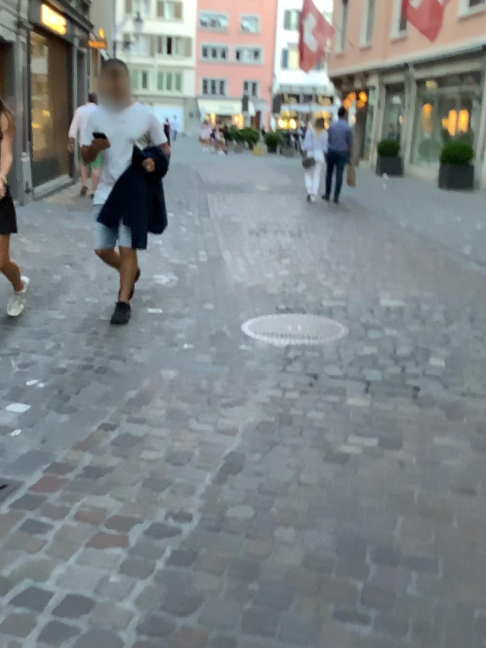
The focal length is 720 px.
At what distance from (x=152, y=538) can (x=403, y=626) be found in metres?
0.79

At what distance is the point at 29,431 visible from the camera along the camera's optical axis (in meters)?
3.08

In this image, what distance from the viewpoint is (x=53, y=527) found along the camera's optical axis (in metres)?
2.36

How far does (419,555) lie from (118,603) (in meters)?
0.93

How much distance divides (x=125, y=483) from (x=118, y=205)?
2329 millimetres

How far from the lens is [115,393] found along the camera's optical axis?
354 centimetres

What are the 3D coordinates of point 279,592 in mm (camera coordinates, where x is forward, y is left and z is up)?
(2079, -101, -751)

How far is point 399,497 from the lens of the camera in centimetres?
265

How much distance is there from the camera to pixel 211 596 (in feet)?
6.73

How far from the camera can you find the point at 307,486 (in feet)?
8.83

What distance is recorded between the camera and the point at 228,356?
4188mm

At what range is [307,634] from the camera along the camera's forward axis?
1928 mm

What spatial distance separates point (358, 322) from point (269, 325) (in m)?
0.65

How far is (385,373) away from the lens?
4.03 metres

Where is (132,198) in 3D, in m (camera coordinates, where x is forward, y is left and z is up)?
(4.49, 0.70, 0.79)

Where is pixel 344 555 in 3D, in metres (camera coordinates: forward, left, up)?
(2.27, -0.31, -0.71)
